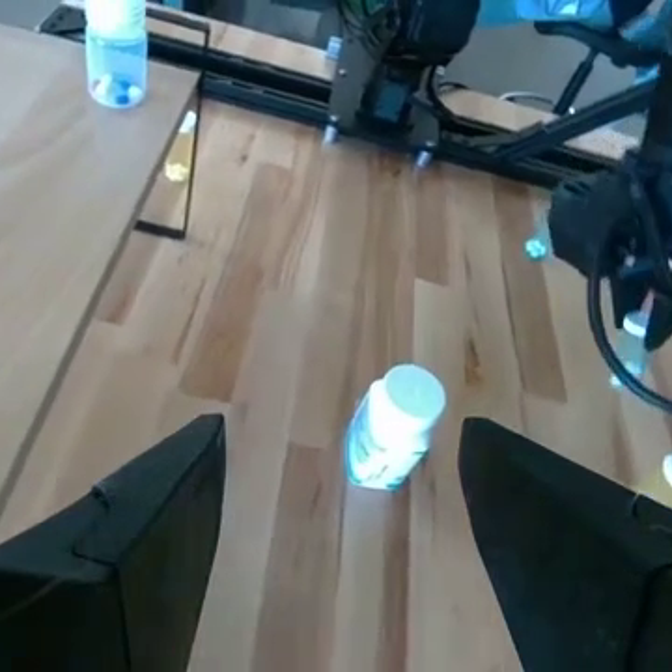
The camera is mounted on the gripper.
Would sliding the white bottle at pixel 118,64 rightward in the image start closing the horizontal gap to the white-capped bottle at pixel 389,437?

yes

To set a block down between the white bottle at pixel 118,64 and the white-capped bottle at pixel 389,437 in the image, which side of the white bottle at pixel 118,64 should it go on, right or left?

right

